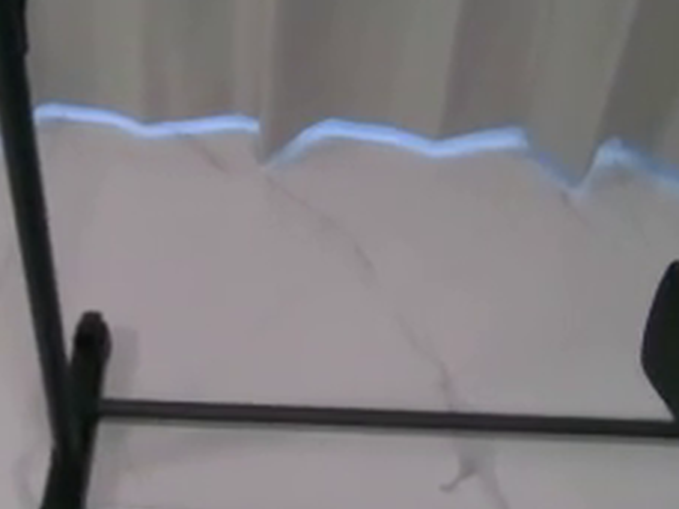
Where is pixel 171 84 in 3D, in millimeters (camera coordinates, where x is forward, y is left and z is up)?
(1373, 241, 241)

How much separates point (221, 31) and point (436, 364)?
0.565 metres

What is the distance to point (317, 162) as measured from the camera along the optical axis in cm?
138.3

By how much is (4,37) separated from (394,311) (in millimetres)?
681

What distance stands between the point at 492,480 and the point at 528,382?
15.3 centimetres

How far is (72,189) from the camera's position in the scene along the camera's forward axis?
49.84 inches

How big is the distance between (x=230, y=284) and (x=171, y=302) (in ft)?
0.261

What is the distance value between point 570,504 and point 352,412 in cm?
22.5

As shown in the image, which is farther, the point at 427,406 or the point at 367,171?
the point at 367,171

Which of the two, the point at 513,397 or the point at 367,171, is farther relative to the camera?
the point at 367,171

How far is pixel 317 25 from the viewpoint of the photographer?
4.315ft

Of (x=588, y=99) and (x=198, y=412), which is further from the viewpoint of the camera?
(x=588, y=99)

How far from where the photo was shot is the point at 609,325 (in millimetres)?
1165

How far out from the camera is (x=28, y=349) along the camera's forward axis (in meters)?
1.023

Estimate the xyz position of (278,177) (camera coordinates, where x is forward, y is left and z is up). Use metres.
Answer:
(1.345, 0.087, 0.106)

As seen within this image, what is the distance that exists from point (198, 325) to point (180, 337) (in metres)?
0.027

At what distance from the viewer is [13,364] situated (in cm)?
100.1

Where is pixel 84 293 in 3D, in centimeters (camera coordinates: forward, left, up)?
(110.6, 29.9, -4.5)

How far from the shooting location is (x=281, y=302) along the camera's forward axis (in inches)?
44.62

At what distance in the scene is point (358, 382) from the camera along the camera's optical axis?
3.429ft

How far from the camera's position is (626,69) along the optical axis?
1.349 metres
